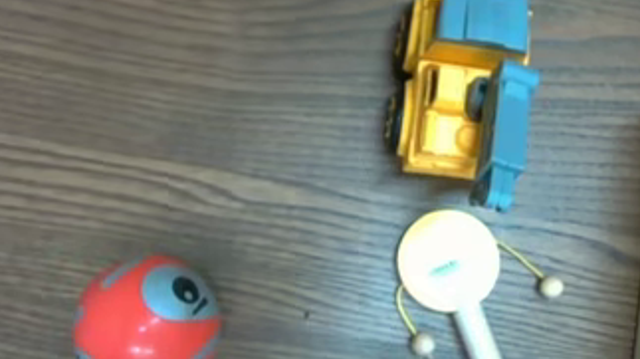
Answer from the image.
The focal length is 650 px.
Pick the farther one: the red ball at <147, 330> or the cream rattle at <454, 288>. cream rattle
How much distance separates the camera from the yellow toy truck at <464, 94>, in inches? 10.8
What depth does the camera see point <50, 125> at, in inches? 13.2
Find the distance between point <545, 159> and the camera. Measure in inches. 13.0
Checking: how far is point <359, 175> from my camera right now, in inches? 12.9
